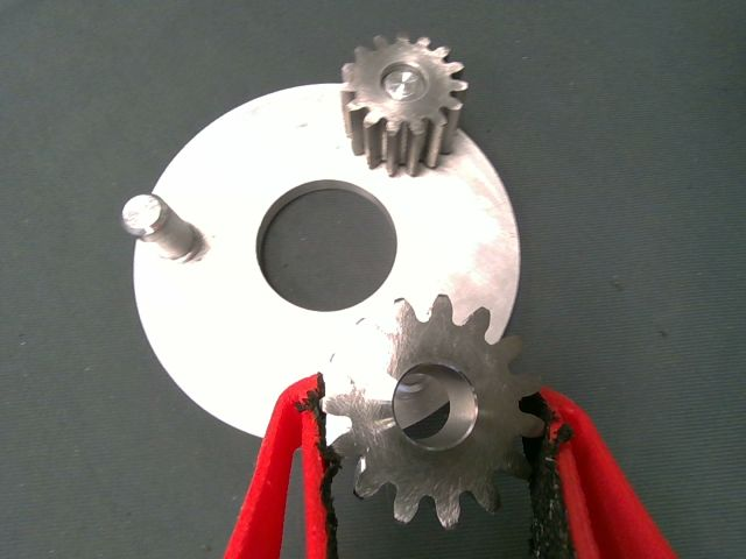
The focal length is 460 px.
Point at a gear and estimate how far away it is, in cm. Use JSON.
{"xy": [402, 93], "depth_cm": 14.3}
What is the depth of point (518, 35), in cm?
19.2
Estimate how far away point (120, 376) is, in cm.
15.0
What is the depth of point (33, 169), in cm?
17.2
